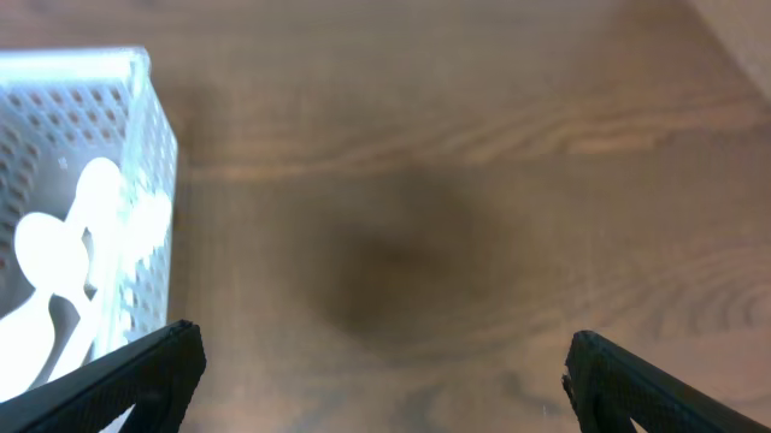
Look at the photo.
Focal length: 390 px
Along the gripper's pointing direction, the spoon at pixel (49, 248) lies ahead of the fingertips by 16.9 cm.
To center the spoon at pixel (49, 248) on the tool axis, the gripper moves 24.0 cm left and 6.6 cm down.
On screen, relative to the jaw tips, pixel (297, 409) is lower.
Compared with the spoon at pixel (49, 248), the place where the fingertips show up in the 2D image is lower.
